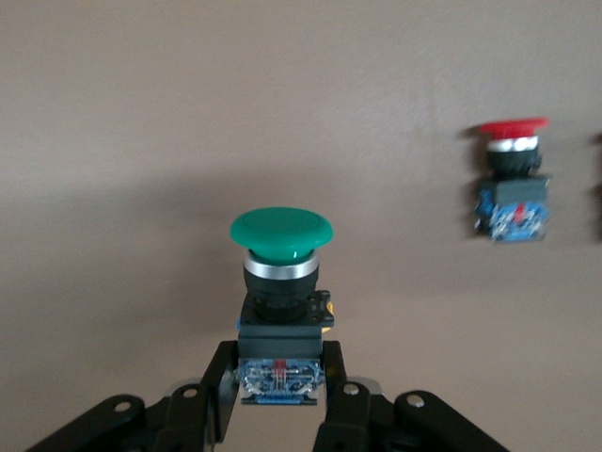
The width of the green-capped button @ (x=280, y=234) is 3.8 cm.
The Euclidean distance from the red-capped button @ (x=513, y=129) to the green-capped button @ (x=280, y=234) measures 17.4 cm.
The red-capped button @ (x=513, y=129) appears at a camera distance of 22.1 cm.
